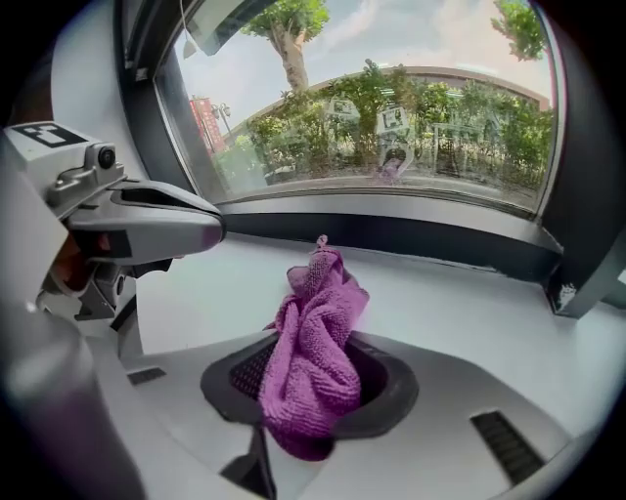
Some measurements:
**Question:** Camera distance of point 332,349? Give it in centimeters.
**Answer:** It's 7 centimeters away.

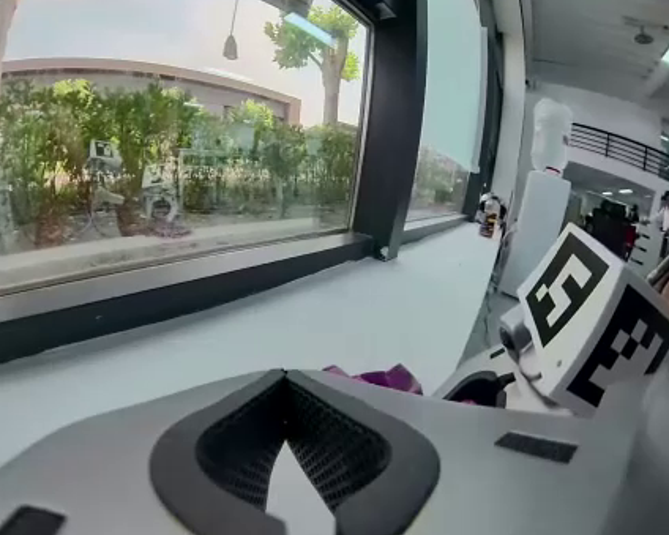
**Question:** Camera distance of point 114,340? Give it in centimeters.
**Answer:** It's 20 centimeters away.

